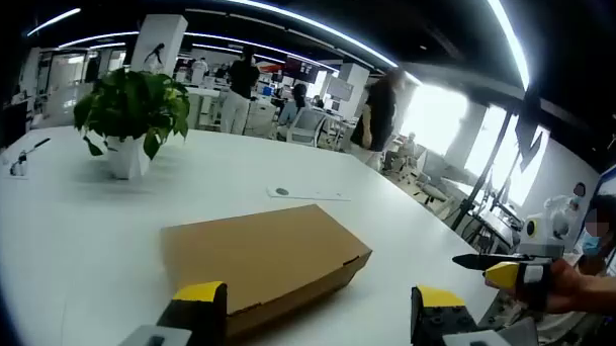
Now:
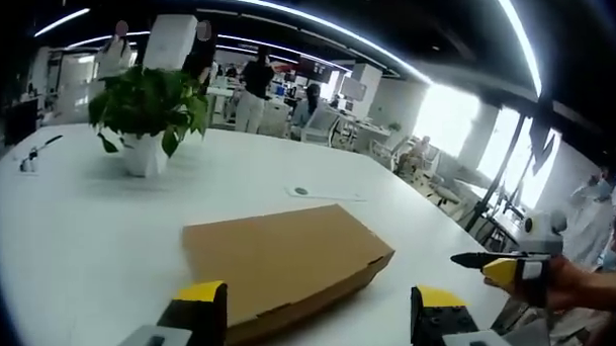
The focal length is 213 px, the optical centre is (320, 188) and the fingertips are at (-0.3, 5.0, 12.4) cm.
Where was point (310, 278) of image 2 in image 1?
[284, 277]
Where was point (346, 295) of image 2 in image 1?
[324, 295]
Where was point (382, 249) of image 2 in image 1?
[360, 249]
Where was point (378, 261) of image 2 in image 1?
[354, 261]
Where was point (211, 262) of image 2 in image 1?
[190, 262]
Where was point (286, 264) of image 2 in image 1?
[259, 264]
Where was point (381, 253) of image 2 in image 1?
[358, 253]
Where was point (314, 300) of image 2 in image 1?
[285, 301]
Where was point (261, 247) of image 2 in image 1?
[235, 247]
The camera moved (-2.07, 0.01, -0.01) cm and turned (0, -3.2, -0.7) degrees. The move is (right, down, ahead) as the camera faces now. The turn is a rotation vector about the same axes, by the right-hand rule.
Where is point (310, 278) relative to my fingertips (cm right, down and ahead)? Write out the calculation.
In image 1: (284, 277)
Lens distortion: too large to triangulate
Depth by eye ~ 23.7 cm
Right of the camera ~ -1.2 cm
Down from the camera ~ 10.7 cm
Offset = (right, down, depth) - fingertips = (-1.2, 10.7, 23.7) - (-0.3, 5.0, 12.4) = (-0.9, 5.7, 11.3) cm
Is that point where the fingertips would close? no
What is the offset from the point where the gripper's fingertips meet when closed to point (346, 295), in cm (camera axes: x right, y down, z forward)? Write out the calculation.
In image 1: (324, 295)
Lens distortion: too large to triangulate
Depth by eye ~ 32.8 cm
Right of the camera ~ 4.5 cm
Down from the camera ~ 18.2 cm
Offset = (right, down, depth) - fingertips = (4.5, 18.2, 32.8) - (-0.3, 5.0, 12.4) = (4.8, 13.2, 20.4) cm
Is that point where the fingertips would close? no
